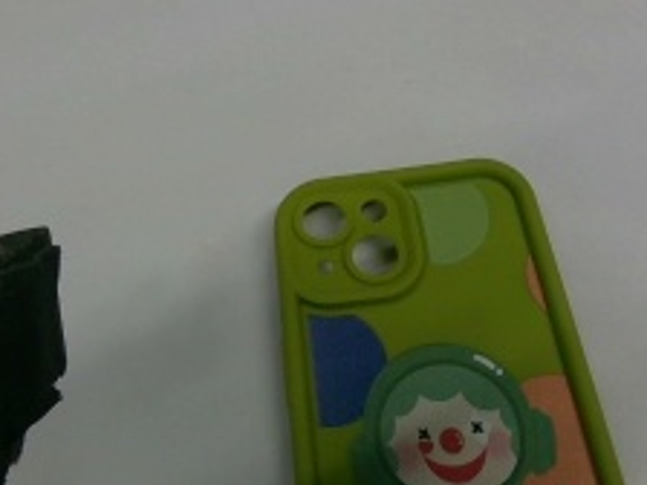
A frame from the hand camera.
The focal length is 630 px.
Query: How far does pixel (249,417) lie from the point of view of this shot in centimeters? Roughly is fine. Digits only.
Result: 17
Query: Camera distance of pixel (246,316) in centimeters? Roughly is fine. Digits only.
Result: 18
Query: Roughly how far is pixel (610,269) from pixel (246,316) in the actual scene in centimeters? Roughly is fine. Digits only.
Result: 10
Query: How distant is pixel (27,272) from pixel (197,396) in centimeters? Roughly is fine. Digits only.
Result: 11
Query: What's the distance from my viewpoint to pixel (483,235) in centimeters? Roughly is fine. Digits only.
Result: 18
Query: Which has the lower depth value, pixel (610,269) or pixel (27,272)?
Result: pixel (27,272)
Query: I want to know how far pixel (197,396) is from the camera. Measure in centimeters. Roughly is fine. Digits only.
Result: 17
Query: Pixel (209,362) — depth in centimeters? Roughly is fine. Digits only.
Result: 18
